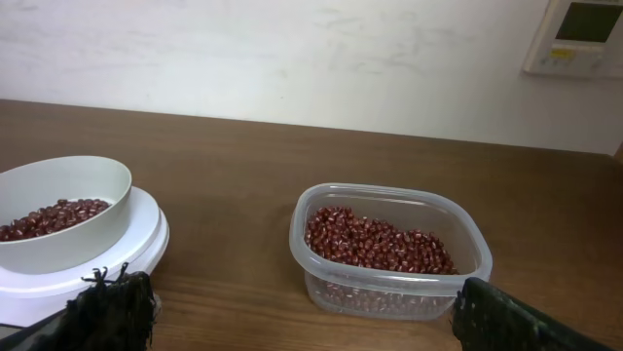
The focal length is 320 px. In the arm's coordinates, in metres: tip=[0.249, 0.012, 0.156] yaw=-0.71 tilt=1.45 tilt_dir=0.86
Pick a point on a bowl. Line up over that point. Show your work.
Bowl: pixel (364, 292)
Spot straight below the gripper: below the picture
Gap right in the picture: about 0.051 m
Gap up in the picture: about 0.102 m
Picture right, in the arm's axes = (cos(yaw), sin(yaw)) = (cos(-0.71), sin(-0.71)) = (0.758, -0.652)
Picture up, in the arm's axes = (-sin(yaw), cos(yaw)) = (0.652, 0.758)
Move = gap right * picture right + gap up * picture up = 0.051 * (0.758, -0.652) + 0.102 * (0.652, 0.758) = (0.105, 0.044) m
Target = tip + move = (0.249, 0.012) + (0.105, 0.044) = (0.354, 0.056) m
Length of the move = sqrt(0.105^2 + 0.044^2) = 0.114 m
Already lined up (within 0.02 m)? 0.114 >= 0.02, so no
